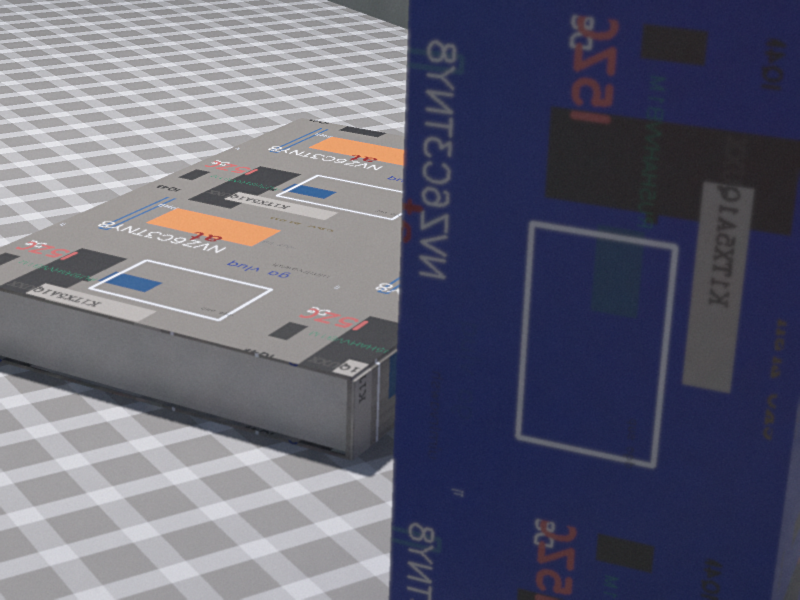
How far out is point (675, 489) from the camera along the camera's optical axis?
0.273 metres

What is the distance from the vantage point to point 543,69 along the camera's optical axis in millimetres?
257

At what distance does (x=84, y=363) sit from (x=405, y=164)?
0.651ft

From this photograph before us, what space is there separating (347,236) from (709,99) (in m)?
0.257

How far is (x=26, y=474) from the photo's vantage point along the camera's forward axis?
397mm

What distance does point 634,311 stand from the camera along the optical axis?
265 millimetres

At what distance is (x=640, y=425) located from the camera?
27.1cm

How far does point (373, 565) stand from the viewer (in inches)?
14.30

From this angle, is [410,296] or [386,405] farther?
[386,405]

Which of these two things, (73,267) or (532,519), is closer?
(532,519)

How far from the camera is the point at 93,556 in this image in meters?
0.363

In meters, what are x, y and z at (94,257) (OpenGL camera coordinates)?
(-0.090, 0.012, -0.473)

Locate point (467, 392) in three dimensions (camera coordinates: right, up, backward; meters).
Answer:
(0.012, -0.016, -0.282)

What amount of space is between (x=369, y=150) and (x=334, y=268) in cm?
12.0

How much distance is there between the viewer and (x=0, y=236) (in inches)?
21.81

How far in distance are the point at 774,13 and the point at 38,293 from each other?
0.261 meters

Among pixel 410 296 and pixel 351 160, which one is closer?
pixel 410 296
